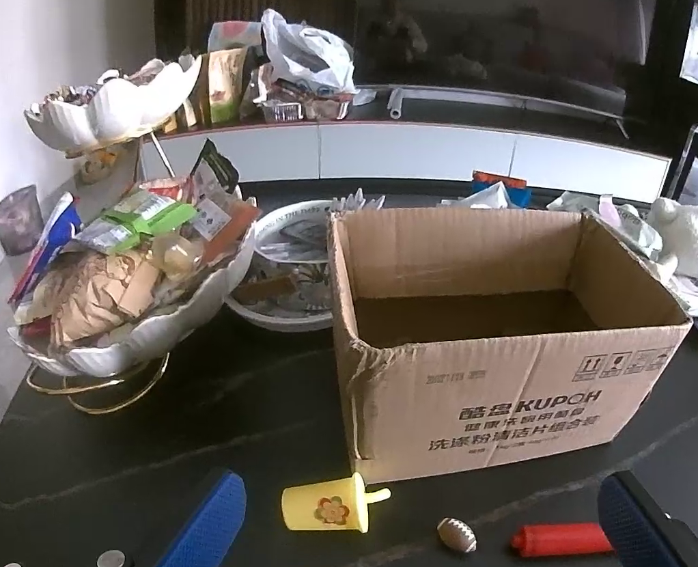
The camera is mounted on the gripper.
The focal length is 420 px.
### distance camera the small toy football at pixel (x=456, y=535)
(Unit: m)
0.240 metres

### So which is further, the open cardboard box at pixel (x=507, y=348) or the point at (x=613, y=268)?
The point at (x=613, y=268)

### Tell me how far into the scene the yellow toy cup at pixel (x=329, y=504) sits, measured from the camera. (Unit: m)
0.250 metres

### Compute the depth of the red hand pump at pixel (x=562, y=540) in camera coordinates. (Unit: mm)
223 millimetres

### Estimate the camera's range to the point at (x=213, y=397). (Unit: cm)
37.5 centimetres

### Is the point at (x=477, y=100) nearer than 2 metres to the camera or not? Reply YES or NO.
YES

